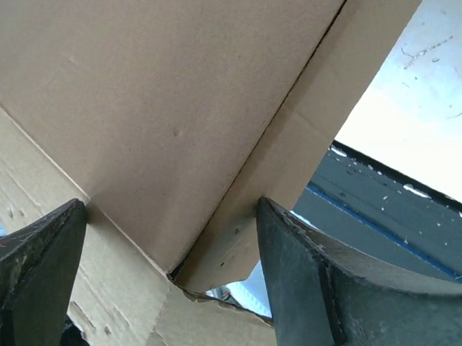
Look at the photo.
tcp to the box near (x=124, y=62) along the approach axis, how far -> 4.7 cm
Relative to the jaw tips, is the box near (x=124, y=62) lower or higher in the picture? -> higher
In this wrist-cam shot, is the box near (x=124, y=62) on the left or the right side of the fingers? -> left
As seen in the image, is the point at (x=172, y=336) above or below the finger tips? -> below
